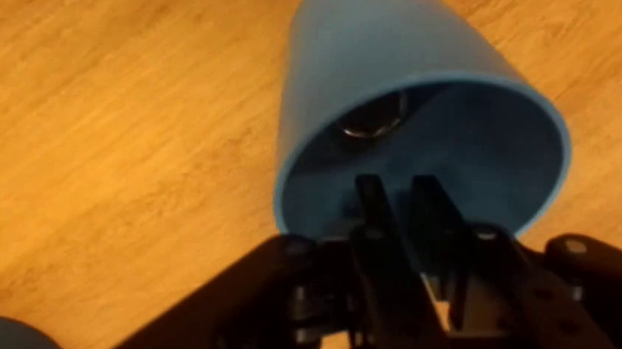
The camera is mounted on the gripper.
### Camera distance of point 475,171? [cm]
17.1 centimetres.

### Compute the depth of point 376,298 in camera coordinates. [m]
0.097 metres.

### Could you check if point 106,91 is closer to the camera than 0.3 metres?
Yes.

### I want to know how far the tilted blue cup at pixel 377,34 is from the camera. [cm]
14.5 centimetres.

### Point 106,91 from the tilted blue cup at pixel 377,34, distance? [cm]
11.1 centimetres.

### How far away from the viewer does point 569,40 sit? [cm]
22.3 centimetres.

